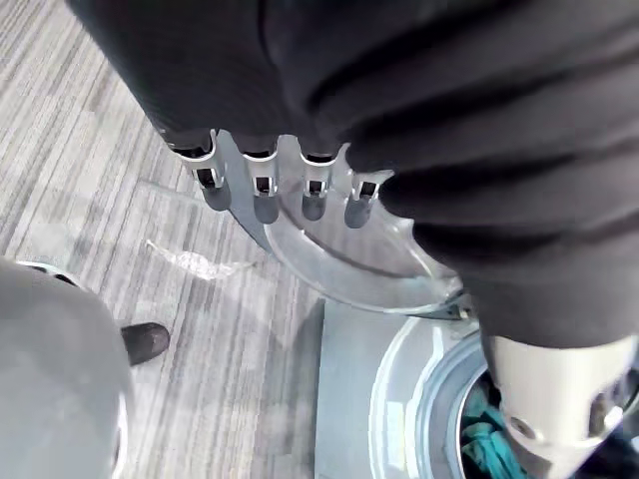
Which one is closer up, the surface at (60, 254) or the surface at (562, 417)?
Closer: the surface at (562, 417)
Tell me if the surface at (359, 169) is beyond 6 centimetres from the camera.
yep
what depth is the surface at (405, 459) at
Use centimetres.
Maybe 42.1 centimetres.
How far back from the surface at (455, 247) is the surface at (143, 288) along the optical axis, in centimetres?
Just about 51.9 centimetres.
